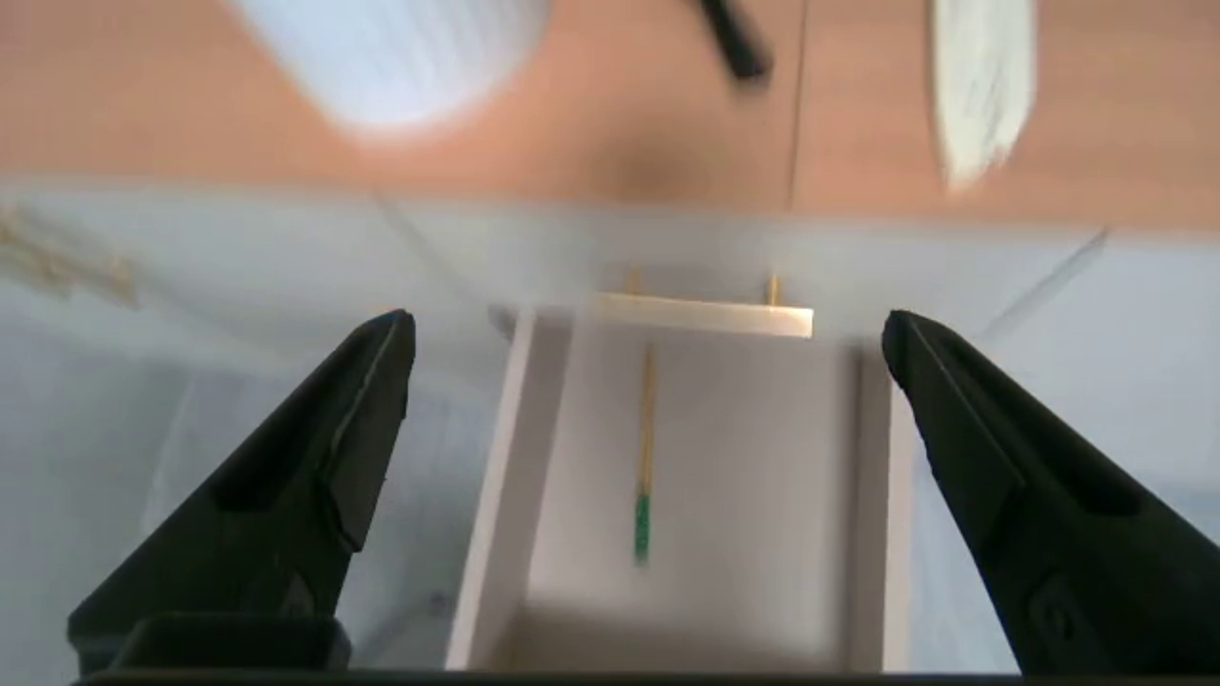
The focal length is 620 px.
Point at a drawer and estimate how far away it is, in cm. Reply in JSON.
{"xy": [765, 591], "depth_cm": 58.0}
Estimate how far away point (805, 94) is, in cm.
28.9
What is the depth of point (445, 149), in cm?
31.1
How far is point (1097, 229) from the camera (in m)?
0.25
